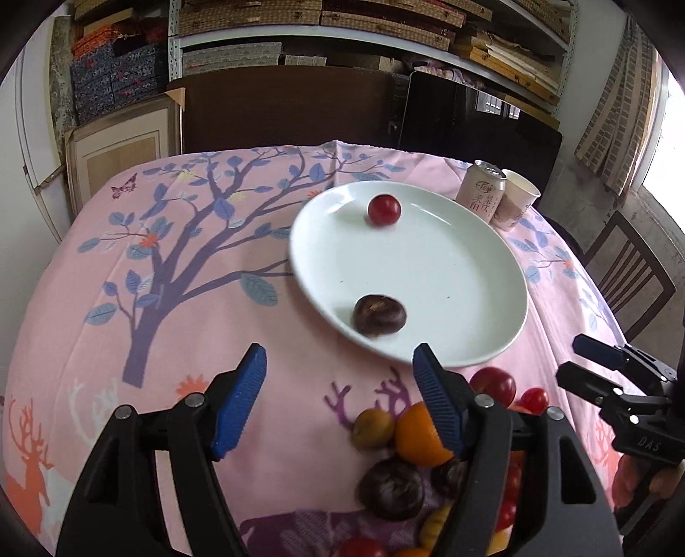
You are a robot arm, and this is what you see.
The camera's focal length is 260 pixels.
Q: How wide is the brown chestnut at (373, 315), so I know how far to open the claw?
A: Best guess: 4.3 centimeters.
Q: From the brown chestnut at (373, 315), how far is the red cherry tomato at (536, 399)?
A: About 16.6 centimeters, straight-line.
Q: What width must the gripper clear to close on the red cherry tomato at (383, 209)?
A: Best guess: 3.9 centimeters.
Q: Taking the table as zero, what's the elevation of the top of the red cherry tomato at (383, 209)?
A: It reaches 3.6 centimeters.
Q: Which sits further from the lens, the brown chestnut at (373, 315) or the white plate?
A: The white plate, I'd say.
